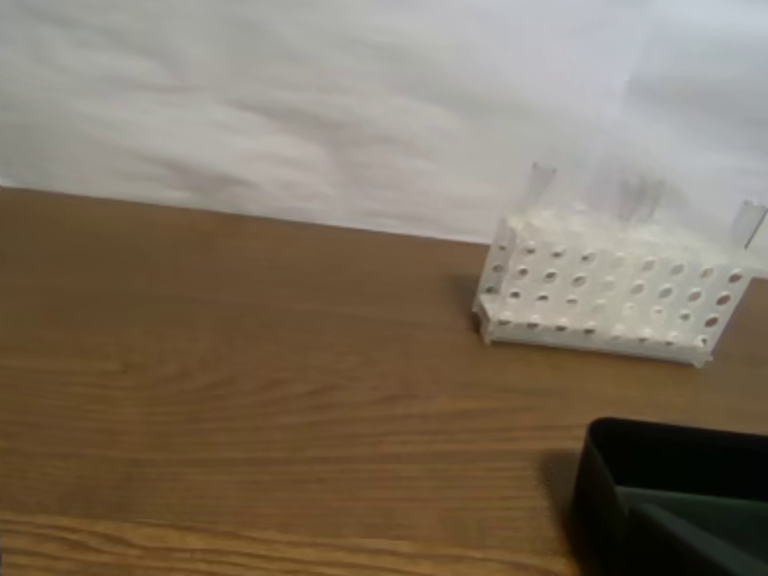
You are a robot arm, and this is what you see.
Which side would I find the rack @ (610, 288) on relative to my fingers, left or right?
right
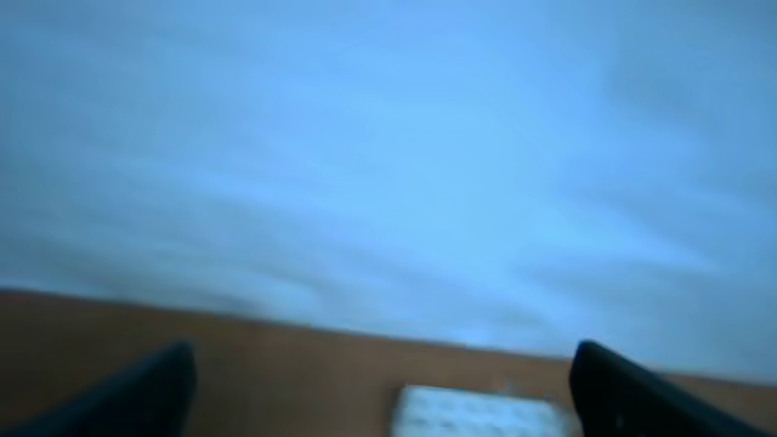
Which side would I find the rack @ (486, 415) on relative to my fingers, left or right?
right
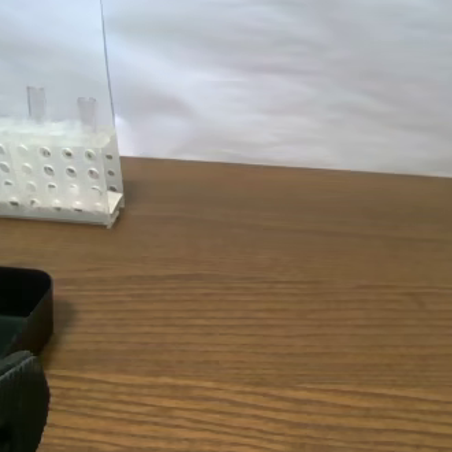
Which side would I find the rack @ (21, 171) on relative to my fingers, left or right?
left
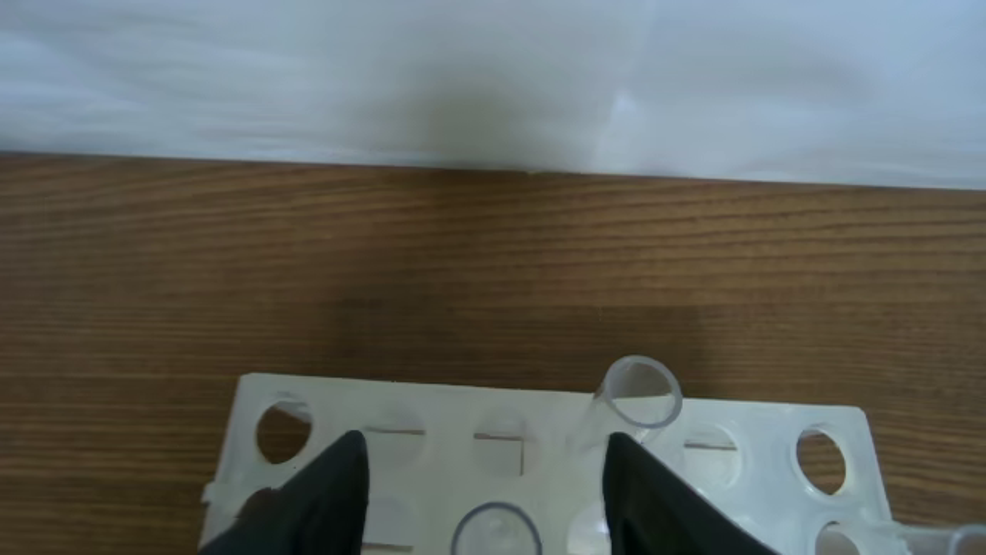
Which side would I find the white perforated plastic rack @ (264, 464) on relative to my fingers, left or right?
left
